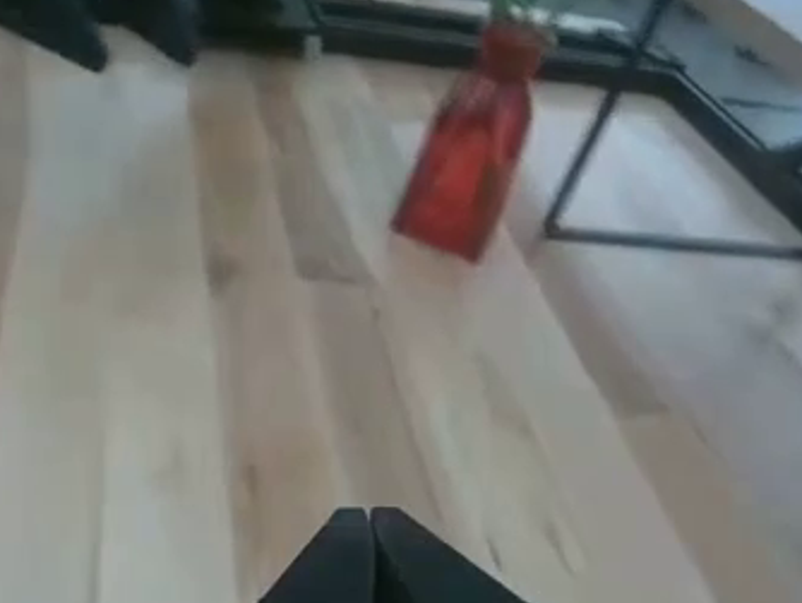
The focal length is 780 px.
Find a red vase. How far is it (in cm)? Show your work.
Location: (474, 142)
Opposite edges: (435, 245), (523, 24)
Size in the image = √((523 − 435)² + (245 − 24)²) = 238 px
Physical size ≈ 11.1 cm
Depth = focal length × physical size / size in the image = 780 × 11.1 / 238 = 36.4 cm
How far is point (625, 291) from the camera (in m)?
0.420
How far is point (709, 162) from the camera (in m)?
0.569
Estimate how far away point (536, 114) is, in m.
0.575
